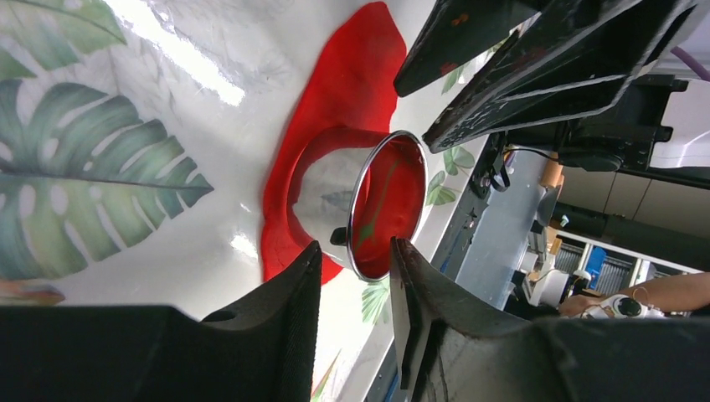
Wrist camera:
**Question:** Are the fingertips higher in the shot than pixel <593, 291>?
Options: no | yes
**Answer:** yes

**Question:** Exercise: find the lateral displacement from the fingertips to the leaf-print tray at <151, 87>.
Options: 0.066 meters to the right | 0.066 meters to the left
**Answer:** 0.066 meters to the left

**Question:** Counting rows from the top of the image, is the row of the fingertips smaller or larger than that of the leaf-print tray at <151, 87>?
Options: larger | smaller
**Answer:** larger

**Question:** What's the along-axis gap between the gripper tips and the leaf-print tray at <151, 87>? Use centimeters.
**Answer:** 1.8 centimeters

